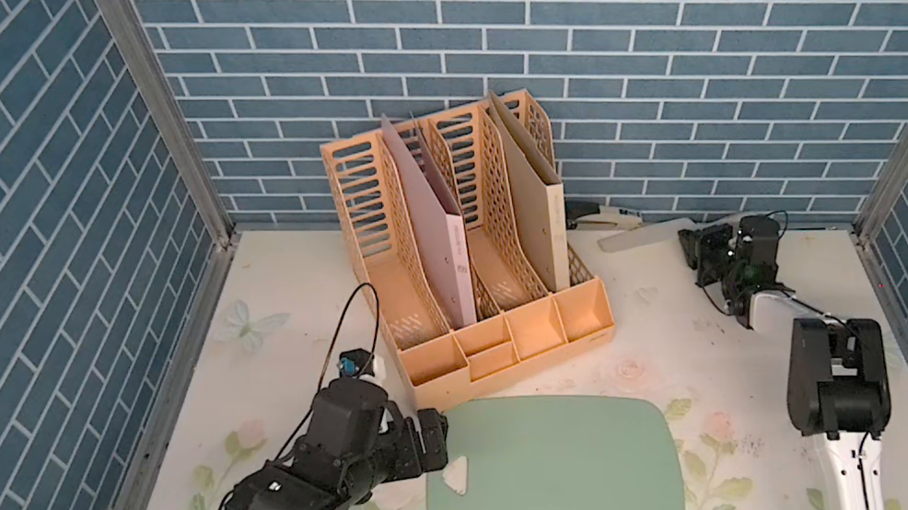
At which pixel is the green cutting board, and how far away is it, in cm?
(554, 482), 92.3 cm
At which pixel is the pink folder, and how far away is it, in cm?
(440, 228), 83.4 cm
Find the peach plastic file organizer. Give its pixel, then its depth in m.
(455, 218), 0.825 m
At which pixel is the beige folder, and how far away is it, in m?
(543, 191), 0.867 m
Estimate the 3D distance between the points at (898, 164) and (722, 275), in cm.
37.9
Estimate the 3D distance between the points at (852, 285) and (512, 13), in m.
0.737
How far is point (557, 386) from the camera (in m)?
1.026
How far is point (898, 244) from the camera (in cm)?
119.8
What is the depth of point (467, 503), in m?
0.910
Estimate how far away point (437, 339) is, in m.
0.960
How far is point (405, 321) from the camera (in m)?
1.101
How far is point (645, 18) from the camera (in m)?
0.964
